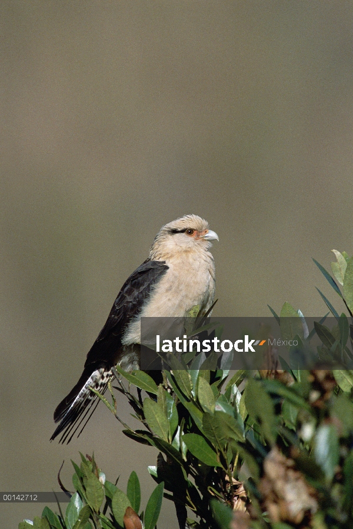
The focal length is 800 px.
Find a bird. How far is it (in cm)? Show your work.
Pixel: (139, 299)
Edge pixels: (50, 439), (207, 223)
Size in pixels = √((207 − 50)² + (439 − 223)²) = 267 px
True size ≈ 36.0 cm
Depth = focal length × true size ÷ size in pixels = 800 × 36.0 ÷ 267 = 107.9 cm
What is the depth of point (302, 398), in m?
0.54
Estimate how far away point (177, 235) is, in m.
1.15
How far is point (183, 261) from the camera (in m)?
1.11
